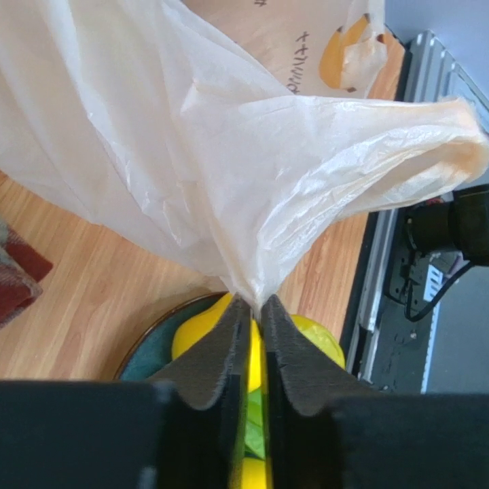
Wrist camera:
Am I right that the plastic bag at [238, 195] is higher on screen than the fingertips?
yes
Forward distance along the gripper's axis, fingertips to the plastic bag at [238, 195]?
1 cm
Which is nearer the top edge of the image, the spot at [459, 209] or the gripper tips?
the spot at [459, 209]
